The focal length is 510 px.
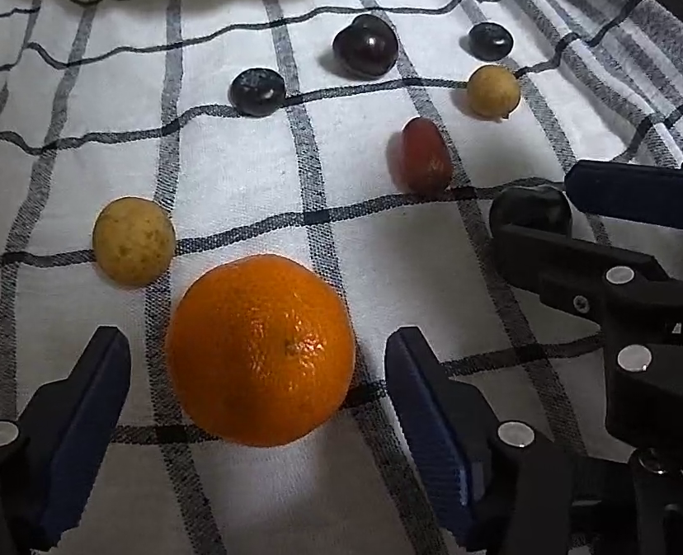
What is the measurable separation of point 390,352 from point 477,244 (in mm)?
67

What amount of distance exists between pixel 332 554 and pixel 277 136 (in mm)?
146

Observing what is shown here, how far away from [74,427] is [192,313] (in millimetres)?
40

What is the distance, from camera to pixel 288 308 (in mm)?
112

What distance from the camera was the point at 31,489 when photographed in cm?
6.3

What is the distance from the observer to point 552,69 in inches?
8.85

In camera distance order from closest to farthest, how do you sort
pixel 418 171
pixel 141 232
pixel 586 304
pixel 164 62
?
pixel 586 304
pixel 141 232
pixel 418 171
pixel 164 62

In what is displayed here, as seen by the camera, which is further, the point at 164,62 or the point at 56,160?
the point at 164,62

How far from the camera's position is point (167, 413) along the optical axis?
13.3 cm

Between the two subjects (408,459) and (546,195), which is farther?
(546,195)

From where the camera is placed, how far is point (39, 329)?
0.14 m

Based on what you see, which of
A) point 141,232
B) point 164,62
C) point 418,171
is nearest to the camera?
point 141,232

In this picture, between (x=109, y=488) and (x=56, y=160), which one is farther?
(x=56, y=160)

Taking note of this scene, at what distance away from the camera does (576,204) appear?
0.17 metres

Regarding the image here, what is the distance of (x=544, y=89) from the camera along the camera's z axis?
214 mm

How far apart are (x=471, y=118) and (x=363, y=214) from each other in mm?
71

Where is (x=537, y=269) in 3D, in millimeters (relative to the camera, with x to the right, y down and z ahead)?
(55, -1, 135)

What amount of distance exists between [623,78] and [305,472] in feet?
0.75

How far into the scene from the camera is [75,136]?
0.587 feet

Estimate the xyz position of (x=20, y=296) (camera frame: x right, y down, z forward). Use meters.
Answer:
(-0.104, 0.009, 0.143)

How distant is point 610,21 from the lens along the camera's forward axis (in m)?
0.22

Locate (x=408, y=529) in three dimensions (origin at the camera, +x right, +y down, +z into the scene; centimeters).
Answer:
(2.0, 6.8, 12.4)

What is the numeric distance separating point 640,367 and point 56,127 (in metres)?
0.21
